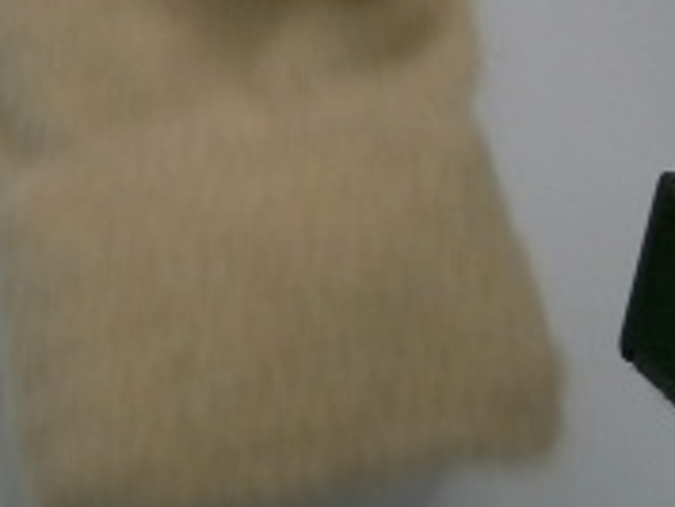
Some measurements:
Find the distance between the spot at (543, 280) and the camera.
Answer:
17.4 cm
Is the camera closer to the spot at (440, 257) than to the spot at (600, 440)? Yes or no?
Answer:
Yes
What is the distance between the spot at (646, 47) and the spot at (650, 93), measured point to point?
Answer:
1.2 cm
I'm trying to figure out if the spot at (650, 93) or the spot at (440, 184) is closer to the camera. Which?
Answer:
The spot at (440, 184)
